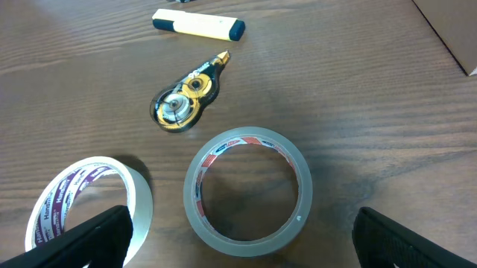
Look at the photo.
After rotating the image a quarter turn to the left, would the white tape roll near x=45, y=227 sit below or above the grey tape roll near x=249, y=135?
below
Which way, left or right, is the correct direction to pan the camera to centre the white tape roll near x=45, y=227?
left
